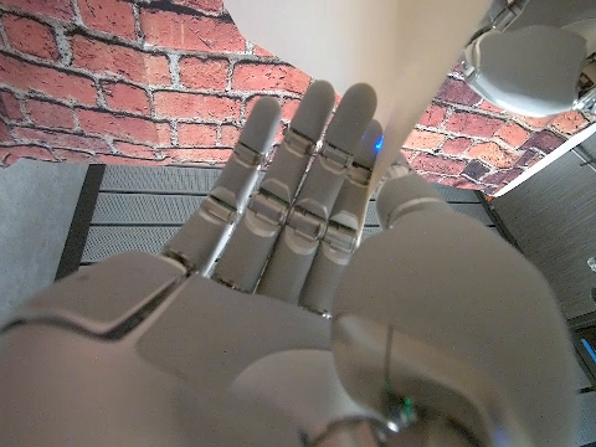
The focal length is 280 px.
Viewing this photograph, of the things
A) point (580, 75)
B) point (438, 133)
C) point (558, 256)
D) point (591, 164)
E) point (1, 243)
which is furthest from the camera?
point (558, 256)

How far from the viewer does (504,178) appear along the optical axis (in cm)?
97.8

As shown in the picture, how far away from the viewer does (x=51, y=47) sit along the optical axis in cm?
49.7

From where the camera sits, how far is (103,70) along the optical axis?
523 millimetres

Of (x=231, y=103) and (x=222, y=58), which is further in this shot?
(x=231, y=103)

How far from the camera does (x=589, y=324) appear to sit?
5.128 feet

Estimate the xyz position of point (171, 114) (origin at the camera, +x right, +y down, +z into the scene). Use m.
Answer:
(-0.277, -0.219, 0.605)

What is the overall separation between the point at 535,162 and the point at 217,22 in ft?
3.454

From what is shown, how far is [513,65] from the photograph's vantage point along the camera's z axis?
16.5 centimetres

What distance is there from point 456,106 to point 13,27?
3.054 ft

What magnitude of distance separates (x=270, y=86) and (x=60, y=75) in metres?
0.406

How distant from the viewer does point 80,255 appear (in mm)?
1230

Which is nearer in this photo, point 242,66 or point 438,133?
point 242,66

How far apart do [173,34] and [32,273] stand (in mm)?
1060

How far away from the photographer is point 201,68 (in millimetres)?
550

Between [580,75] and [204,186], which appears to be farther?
[204,186]

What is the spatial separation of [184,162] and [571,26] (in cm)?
72.6

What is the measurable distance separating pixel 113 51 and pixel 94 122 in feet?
0.551

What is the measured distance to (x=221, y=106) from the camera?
622mm

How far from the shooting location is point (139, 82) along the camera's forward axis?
54.3 centimetres

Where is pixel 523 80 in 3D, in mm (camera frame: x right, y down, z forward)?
(131, -77, 166)

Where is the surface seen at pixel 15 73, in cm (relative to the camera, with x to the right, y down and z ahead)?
(-54.2, -26.4, 52.6)

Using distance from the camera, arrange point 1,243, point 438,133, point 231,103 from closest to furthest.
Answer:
1. point 231,103
2. point 438,133
3. point 1,243
